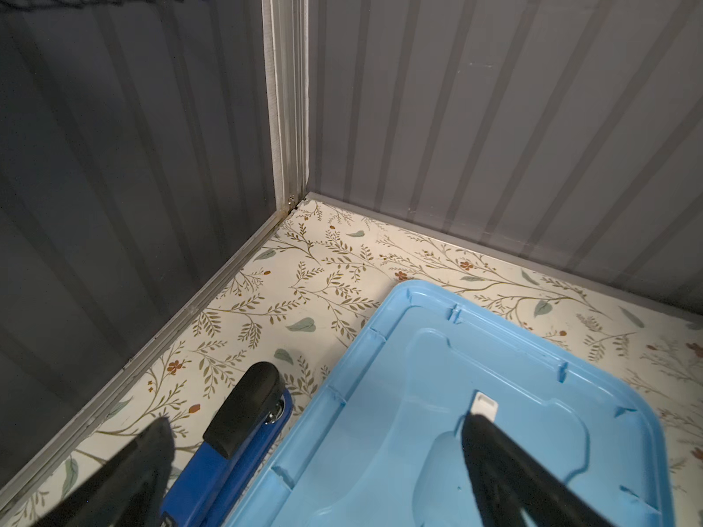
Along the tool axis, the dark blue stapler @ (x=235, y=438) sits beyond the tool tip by 6.9 centimetres.
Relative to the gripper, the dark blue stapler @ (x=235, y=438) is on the left.
